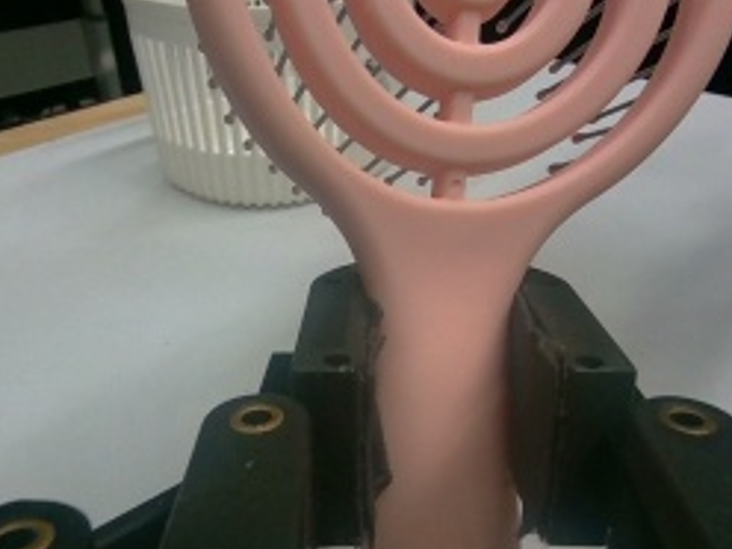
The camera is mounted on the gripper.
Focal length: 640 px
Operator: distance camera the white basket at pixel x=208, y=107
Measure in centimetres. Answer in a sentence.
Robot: From the lens, the white basket at pixel x=208, y=107 is about 31.8 centimetres away.
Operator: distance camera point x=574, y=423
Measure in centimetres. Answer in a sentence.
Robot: From the lens, point x=574, y=423 is about 7.4 centimetres away.
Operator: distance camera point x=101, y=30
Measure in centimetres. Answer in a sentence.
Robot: From the lens, point x=101, y=30 is about 173.3 centimetres away.
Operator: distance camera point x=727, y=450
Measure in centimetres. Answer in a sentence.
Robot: From the lens, point x=727, y=450 is about 6.6 centimetres away.
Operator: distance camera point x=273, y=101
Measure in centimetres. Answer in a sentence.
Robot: From the lens, point x=273, y=101 is about 7.7 centimetres away.
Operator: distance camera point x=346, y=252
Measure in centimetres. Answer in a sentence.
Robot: From the lens, point x=346, y=252 is about 31.0 centimetres away.
